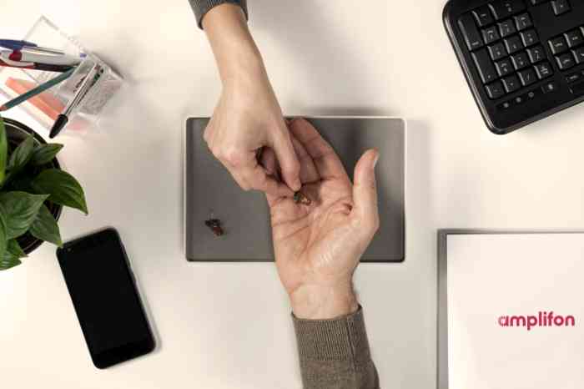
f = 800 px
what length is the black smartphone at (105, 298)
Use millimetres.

Approx. 141 mm

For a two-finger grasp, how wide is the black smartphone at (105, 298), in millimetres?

Approx. 68 mm

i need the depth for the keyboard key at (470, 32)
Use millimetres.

Approx. 824 mm

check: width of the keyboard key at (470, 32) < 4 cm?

Yes

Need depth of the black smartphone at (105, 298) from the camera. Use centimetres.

Approx. 86.2 cm

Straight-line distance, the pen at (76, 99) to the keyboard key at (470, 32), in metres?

Approx. 0.405 m

